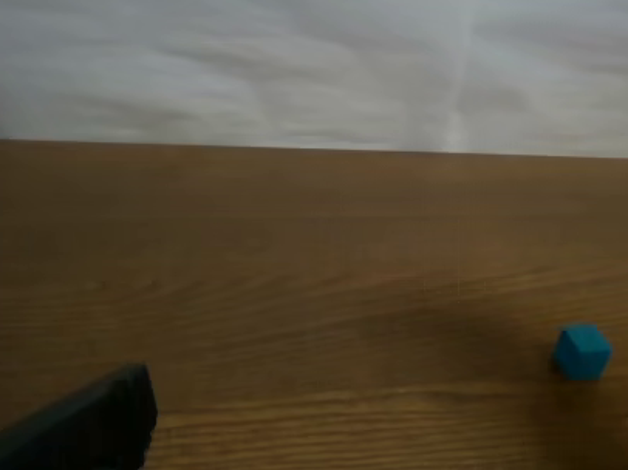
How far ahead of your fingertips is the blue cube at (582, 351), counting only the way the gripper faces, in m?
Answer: 0.197 metres
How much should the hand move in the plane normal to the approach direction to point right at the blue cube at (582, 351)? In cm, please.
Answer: Right by 12.6 centimetres / down by 16.1 centimetres
